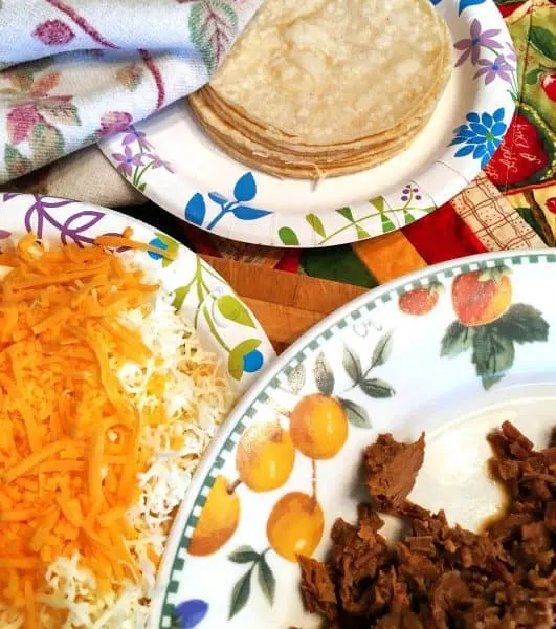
Query: What is the maximum extent of the shredded beef seen at column 393, row 469? (in cm) Round it.
Result: 3
